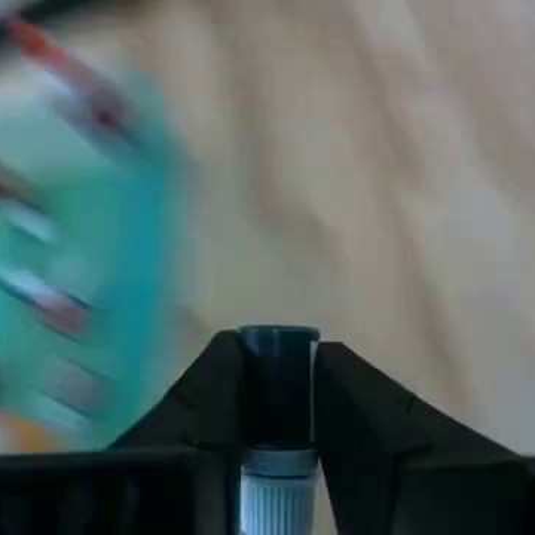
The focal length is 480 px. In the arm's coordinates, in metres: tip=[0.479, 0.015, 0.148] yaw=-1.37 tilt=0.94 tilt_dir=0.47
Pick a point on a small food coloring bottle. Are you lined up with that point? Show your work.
Small food coloring bottle: pixel (280, 390)
Going straight down, the gripper lands at: (283, 356)
Error right in the image ~ 0.003 m
Error up in the image ~ -0.013 m
Image right, in the arm's axes = (cos(yaw), sin(yaw)) = (cos(-1.37), sin(-1.37)) = (0.199, -0.980)
Image up, in the arm's axes = (-sin(yaw), cos(yaw)) = (0.980, 0.199)
Move = error right * image right + error up * image up = 0.003 * (0.199, -0.980) + (-0.013) * (0.980, 0.199) = (-0.012, -0.006) m
Goal = tip + move = (0.479, 0.015) + (-0.012, -0.006) = (0.467, 0.009) m
Distance to move = sqrt((-0.012)**2 + (-0.006)**2) = 0.013 m
Lined up (within 0.02 m)? 0.013 < 0.02, so yes
